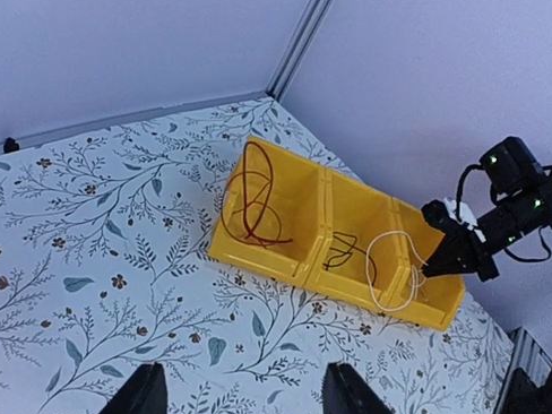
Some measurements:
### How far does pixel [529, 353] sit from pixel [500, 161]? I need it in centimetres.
approximately 42.3 cm

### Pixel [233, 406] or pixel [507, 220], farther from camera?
pixel [507, 220]

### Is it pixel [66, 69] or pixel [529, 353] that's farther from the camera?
pixel [529, 353]

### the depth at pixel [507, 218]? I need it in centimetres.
approximately 44.8 cm

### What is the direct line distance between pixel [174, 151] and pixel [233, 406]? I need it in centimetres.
approximately 36.7 cm

